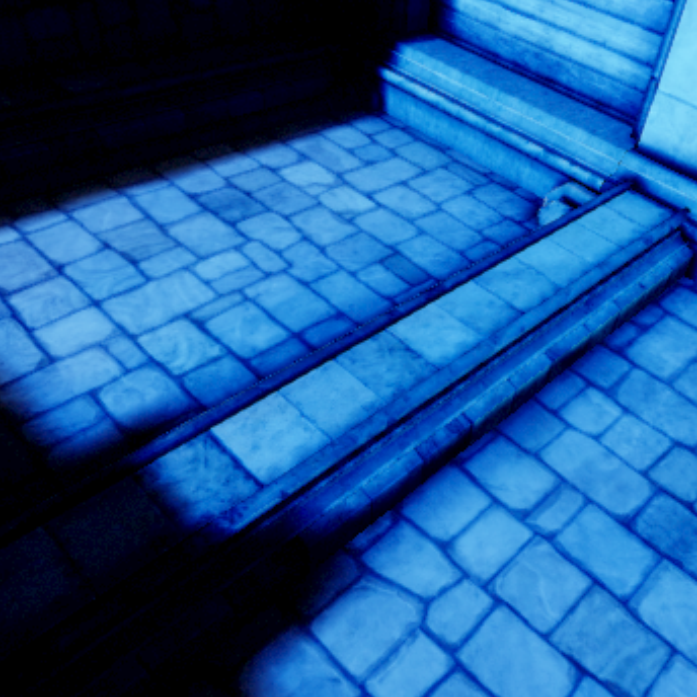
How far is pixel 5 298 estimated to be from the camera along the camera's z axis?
157 inches

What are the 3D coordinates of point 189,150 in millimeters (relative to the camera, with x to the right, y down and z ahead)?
(-1152, -1487, 5304)

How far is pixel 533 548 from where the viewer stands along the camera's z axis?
2.77 m

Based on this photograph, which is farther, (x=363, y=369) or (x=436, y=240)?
(x=436, y=240)

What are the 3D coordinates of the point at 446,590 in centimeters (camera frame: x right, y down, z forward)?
(42, 101, 263)

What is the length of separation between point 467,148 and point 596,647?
416cm

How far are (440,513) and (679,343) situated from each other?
2021 millimetres

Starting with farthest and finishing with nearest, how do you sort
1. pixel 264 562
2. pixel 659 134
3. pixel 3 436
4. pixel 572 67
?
pixel 572 67 > pixel 659 134 > pixel 3 436 > pixel 264 562

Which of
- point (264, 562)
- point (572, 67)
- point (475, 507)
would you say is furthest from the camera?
point (572, 67)

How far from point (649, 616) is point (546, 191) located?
343cm

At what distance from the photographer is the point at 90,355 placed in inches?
144

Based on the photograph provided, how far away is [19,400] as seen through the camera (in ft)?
11.3

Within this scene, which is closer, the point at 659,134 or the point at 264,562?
the point at 264,562

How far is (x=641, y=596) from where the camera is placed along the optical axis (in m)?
2.57

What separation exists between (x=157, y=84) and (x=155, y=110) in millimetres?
196

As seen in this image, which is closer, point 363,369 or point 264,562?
point 264,562

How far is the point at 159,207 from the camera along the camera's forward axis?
15.5 ft

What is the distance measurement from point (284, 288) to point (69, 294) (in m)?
1.17

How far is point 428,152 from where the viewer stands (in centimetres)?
549

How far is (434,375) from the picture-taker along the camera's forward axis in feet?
9.82

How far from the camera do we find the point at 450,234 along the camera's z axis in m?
4.61

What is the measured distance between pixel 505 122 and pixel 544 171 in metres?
0.52

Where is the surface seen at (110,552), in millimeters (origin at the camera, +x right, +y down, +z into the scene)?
(-805, 713, 2404)
